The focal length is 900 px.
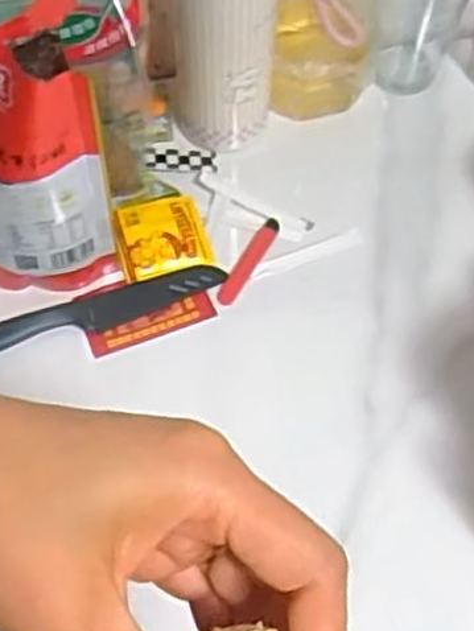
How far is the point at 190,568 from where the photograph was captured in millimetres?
265

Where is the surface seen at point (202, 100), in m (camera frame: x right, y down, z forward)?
(-0.025, -0.158, 0.659)

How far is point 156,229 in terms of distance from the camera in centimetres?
65.4

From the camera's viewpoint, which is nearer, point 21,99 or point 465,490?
point 21,99

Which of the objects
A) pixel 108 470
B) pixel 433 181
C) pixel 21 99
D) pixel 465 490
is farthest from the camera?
pixel 433 181

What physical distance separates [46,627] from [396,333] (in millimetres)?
440

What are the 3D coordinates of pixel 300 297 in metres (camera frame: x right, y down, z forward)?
(0.045, -0.013, 0.635)

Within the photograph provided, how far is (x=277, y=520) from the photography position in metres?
0.22

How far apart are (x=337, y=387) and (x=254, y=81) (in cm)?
22.9

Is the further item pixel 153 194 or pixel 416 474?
pixel 153 194

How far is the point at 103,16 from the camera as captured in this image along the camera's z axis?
598mm

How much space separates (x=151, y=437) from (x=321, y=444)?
36.1 centimetres

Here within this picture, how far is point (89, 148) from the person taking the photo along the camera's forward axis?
0.53 metres

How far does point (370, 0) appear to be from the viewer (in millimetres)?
689

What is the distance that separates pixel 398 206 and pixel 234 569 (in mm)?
463

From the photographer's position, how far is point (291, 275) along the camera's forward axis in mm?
644

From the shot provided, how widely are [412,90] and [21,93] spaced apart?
1.272 feet

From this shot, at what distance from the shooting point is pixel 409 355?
0.61 metres

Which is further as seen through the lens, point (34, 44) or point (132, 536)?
point (34, 44)

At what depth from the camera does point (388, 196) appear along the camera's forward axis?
683 millimetres

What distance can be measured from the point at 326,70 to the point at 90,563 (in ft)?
1.74

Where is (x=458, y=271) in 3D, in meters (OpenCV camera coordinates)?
(0.159, -0.032, 0.645)

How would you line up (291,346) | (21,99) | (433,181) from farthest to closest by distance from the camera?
(433,181)
(291,346)
(21,99)
